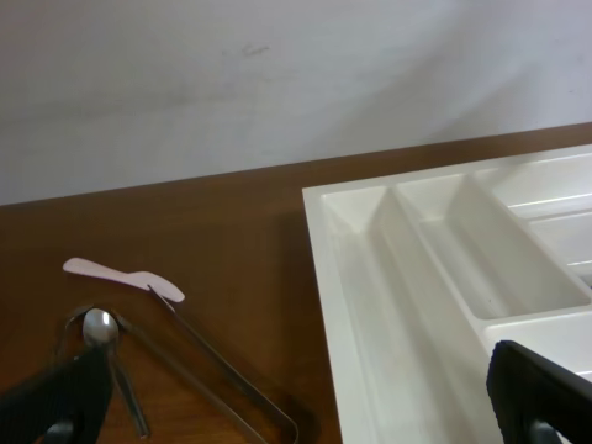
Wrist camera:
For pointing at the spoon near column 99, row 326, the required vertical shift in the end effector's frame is down.
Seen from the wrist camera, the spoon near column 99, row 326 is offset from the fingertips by 17 cm left.
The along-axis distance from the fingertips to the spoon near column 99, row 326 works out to 20 cm.
